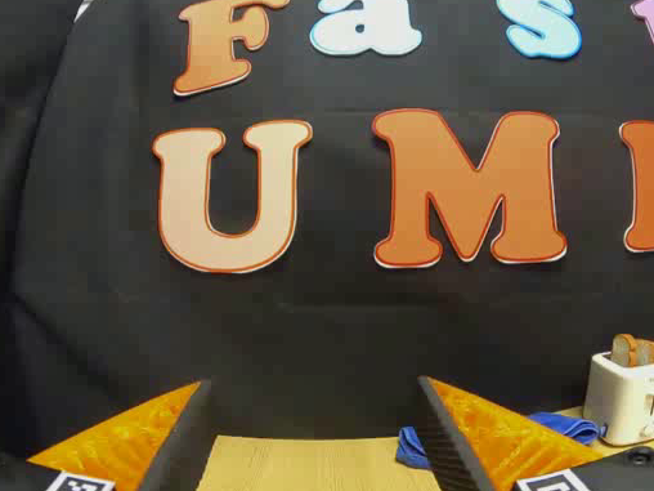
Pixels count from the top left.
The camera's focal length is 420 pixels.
[INFO] the surface at (614, 366) camera depth: 0.559 m.
[INFO] measured depth of the white toaster seen at (635, 396): 0.478 m.
[INFO] more distant of the surface at (353, 160) / the surface at (79, 21): The surface at (79, 21).
[INFO] the surface at (373, 339) range from camera: 0.694 m.
